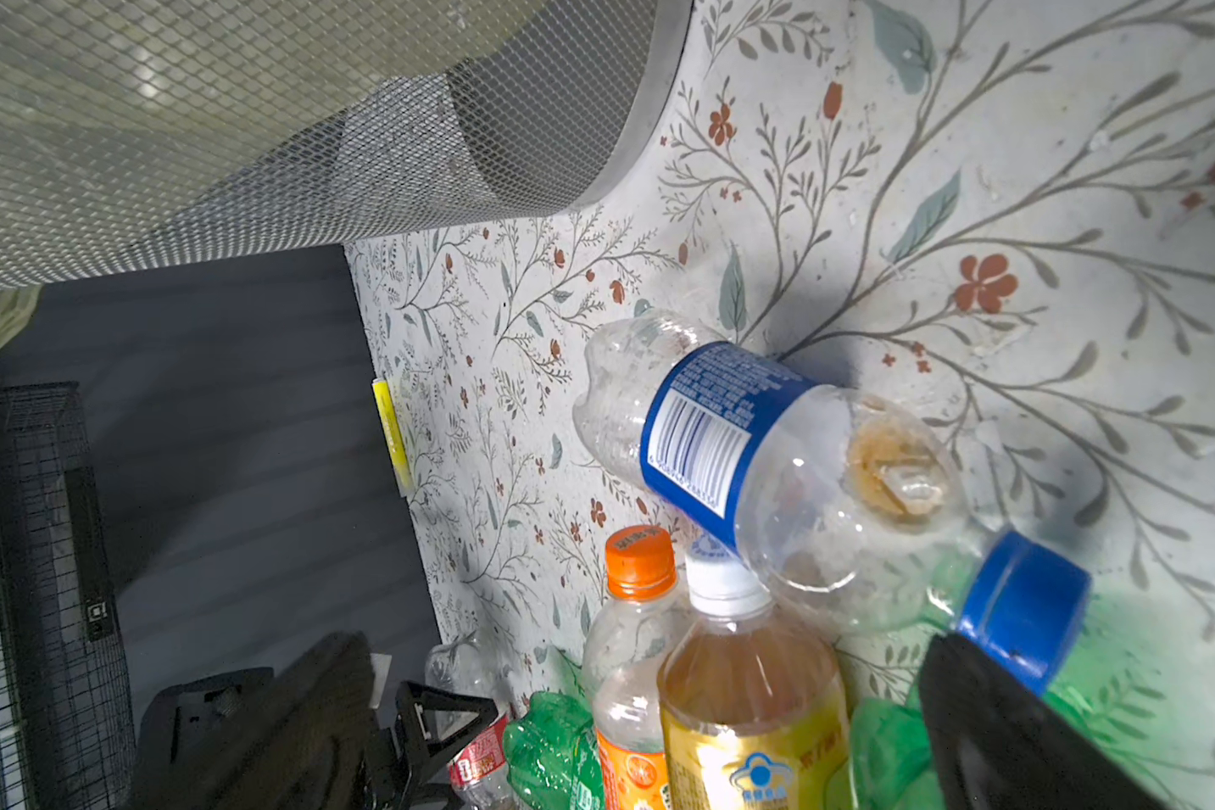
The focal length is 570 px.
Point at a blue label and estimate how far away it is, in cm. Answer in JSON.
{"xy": [724, 395], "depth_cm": 16.9}
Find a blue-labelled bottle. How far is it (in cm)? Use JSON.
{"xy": [843, 480], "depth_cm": 14.0}
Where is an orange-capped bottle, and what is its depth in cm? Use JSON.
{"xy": [645, 617], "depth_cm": 24.2}
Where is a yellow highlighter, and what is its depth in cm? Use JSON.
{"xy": [380, 384], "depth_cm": 66.1}
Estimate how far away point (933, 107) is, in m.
0.15
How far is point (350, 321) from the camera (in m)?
0.76
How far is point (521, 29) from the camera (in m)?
0.19
